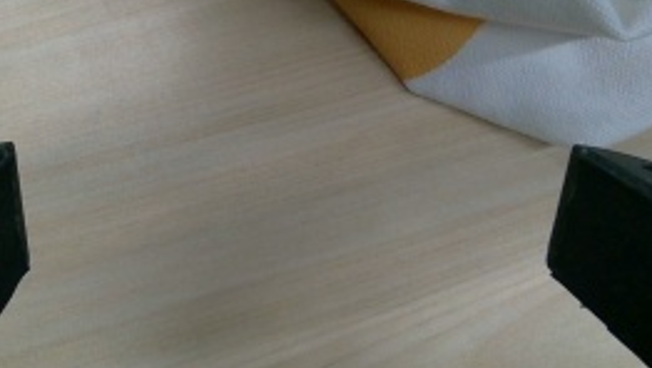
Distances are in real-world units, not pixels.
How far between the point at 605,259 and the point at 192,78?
0.11 meters

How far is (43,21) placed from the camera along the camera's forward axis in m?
0.14

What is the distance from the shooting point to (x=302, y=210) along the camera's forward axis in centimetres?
14.7

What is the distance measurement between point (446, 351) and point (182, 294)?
2.78 inches

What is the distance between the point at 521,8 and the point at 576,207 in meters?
0.05

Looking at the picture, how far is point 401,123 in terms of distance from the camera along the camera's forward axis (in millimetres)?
154

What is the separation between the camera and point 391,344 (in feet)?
0.48

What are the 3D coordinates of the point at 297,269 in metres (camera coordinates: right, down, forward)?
(-0.008, 0.023, 0.145)

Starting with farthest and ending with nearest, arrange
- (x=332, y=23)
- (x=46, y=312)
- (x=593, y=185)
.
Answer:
(x=332, y=23), (x=46, y=312), (x=593, y=185)

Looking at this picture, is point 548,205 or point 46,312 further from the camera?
point 548,205

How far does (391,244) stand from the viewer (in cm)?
15.0

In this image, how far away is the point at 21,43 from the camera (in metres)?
0.14

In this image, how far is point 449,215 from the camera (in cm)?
15.3

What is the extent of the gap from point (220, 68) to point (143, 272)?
0.06 meters

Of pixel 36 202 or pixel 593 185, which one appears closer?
pixel 593 185

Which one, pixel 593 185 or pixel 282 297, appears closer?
pixel 593 185

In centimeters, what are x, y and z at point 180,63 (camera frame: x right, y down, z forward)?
(-4.1, -3.4, 14.8)

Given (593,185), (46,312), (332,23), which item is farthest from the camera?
(332,23)

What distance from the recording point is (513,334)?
5.97 inches

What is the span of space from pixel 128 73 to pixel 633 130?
133 mm

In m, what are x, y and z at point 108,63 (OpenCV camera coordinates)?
(-0.061, -0.034, 0.145)

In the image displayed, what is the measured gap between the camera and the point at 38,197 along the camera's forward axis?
137 mm

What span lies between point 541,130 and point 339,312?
0.234ft
